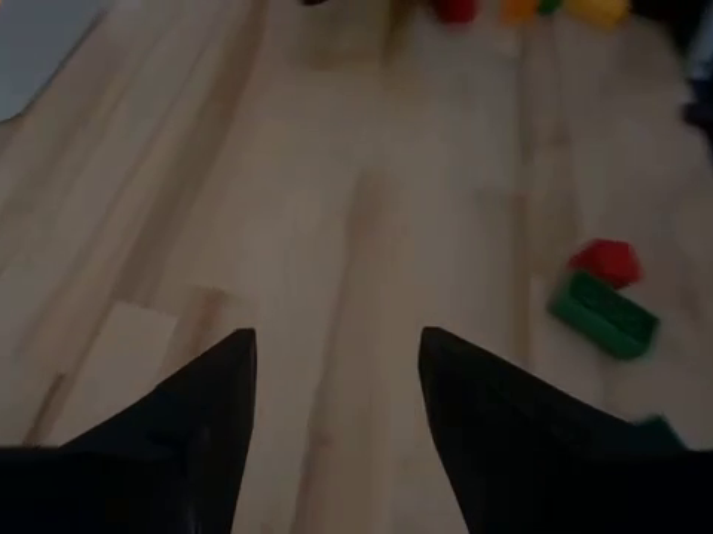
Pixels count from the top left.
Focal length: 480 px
For the green block at pixel column 611, row 319, is its width over 0.08 m? Answer yes or no.
Answer: no
Checking: how far is the green block at pixel column 611, row 319 from my camera right now? (in meters)
Answer: 0.322
need distance the red block at pixel column 608, row 258 to the green block at pixel column 611, row 319
(in meters)
Answer: 0.046
